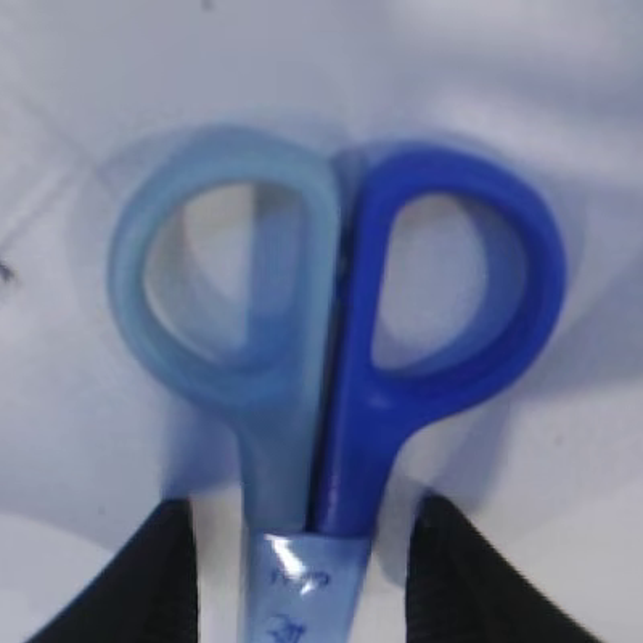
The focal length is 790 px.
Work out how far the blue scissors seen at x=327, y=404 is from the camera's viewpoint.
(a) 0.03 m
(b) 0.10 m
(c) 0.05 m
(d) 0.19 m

b

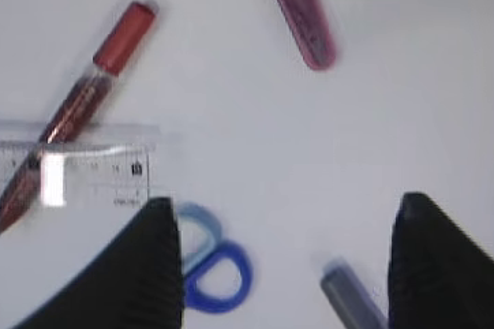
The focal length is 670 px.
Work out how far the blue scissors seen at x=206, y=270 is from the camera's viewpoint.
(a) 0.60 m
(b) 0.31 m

b

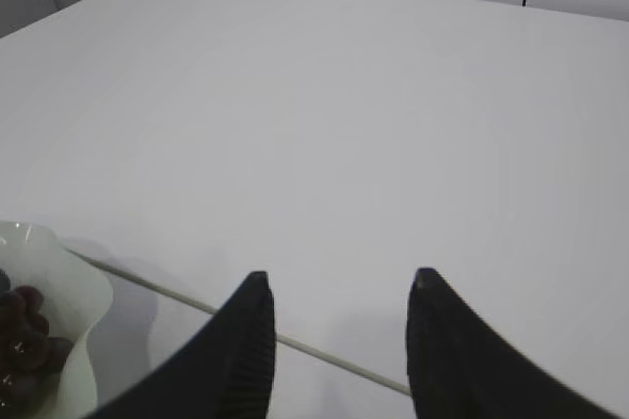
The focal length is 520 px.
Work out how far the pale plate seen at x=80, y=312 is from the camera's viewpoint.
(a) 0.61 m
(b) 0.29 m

b

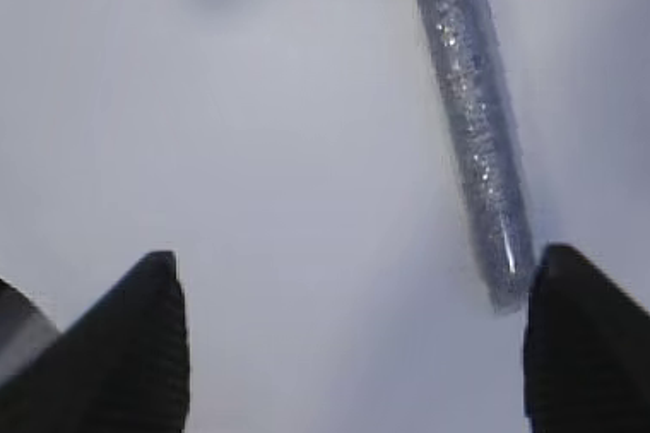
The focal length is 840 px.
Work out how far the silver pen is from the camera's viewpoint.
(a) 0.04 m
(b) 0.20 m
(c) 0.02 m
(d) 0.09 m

b

